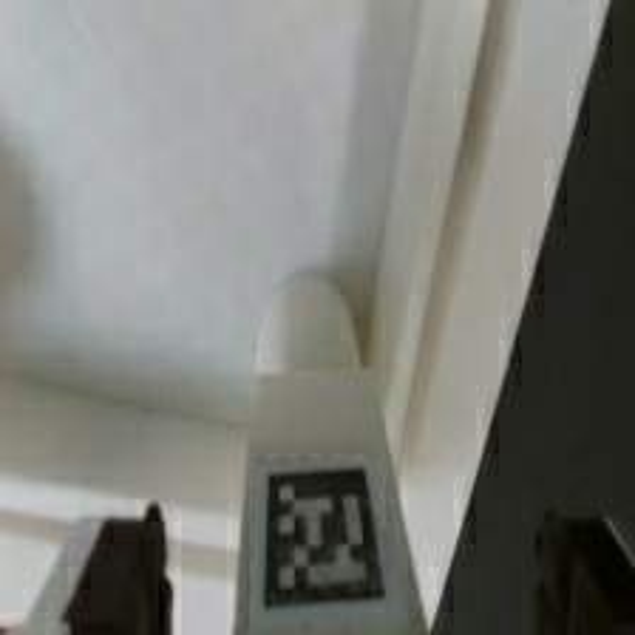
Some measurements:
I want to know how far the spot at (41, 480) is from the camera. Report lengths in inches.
4.6
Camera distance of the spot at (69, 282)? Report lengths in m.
0.131
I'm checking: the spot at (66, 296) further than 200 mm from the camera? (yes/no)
No
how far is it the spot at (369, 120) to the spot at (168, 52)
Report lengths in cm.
5.7
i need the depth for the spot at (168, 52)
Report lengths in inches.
4.7
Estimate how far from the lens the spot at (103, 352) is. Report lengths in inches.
5.3
